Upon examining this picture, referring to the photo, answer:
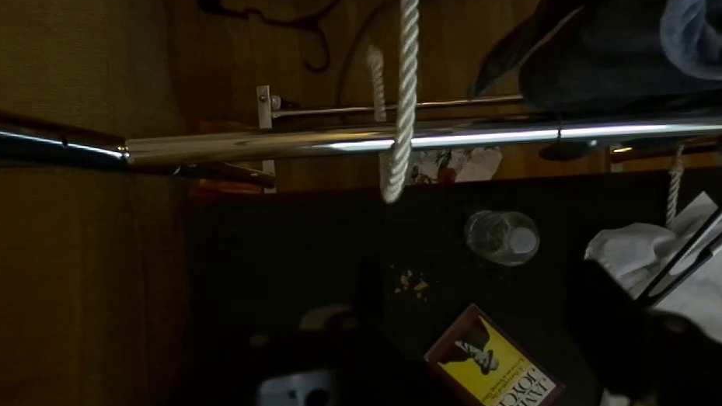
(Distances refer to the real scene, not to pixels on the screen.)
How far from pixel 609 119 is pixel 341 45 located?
0.980 metres

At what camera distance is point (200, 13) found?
1.271 meters

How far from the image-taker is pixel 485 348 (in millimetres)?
837

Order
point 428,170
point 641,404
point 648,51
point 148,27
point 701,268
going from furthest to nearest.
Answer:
point 428,170 → point 148,27 → point 701,268 → point 648,51 → point 641,404

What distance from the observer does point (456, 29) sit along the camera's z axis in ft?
4.266

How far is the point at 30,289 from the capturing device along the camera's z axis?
787 millimetres

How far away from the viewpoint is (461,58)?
130.4 cm

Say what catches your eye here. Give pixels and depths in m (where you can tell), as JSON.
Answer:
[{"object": "bottom rod", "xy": [305, 144], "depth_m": 0.363}, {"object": "dark bench", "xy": [273, 255], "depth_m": 0.835}, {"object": "clear bottle", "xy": [496, 238]}, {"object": "dark hanger", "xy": [296, 25]}, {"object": "yellow-covered book", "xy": [492, 366], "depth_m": 0.837}]

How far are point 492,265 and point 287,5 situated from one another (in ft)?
2.551

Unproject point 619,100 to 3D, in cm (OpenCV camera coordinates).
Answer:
(20.5, -8.1, 45.4)

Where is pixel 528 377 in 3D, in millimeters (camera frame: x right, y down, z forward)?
(252, 262, 838)

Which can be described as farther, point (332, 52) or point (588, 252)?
point (332, 52)

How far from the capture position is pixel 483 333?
0.837 metres

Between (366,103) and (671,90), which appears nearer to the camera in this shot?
(671,90)

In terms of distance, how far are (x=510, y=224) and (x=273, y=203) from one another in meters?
0.343

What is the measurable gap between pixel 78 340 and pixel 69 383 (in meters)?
0.061

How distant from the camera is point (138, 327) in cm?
90.6

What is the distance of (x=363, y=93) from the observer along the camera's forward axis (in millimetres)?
1300
